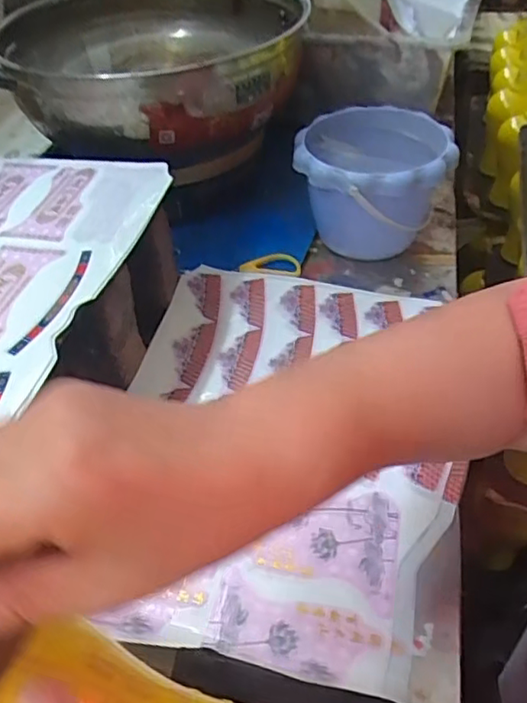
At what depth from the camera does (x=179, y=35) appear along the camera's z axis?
0.687 metres

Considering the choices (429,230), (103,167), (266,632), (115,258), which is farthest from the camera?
(429,230)

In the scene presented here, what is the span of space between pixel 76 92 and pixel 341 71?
0.422 meters

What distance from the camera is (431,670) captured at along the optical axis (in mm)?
360

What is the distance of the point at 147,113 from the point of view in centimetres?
53.8

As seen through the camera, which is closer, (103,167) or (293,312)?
(103,167)

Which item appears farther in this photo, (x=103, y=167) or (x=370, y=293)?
(x=370, y=293)

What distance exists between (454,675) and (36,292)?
36.4 cm

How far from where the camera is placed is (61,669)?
0.243m

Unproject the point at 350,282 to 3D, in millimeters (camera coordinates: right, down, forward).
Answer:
(90, -71, 618)

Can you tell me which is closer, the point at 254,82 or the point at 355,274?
the point at 254,82

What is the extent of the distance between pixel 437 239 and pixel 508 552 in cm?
52.1

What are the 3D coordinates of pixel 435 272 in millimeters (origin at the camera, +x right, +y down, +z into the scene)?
(182, -84, 639)

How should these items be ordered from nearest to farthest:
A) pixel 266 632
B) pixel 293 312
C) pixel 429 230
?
pixel 266 632 < pixel 293 312 < pixel 429 230

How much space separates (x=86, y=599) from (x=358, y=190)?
44.7 centimetres

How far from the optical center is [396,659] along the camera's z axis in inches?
14.33

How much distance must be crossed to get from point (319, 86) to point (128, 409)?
0.756 meters

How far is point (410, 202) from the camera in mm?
571

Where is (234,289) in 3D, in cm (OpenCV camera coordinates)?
(-2.9, -6.3, 61.1)

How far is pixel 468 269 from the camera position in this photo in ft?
4.076

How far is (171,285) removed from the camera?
0.563 metres

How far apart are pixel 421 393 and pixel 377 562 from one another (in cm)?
17.4

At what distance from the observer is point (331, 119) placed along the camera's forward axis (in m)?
0.657
